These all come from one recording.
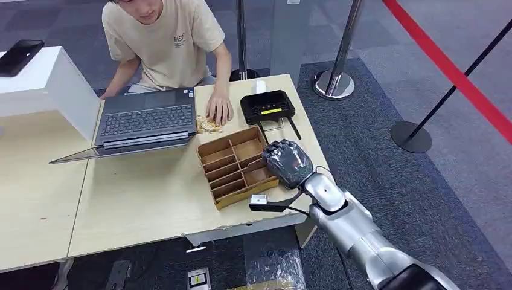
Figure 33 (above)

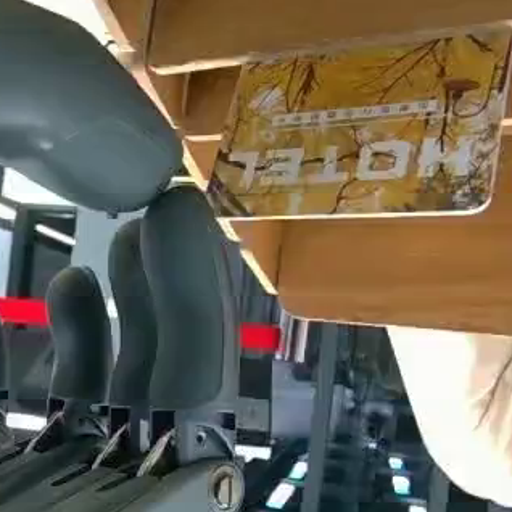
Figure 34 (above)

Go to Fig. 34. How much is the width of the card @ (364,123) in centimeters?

5.3

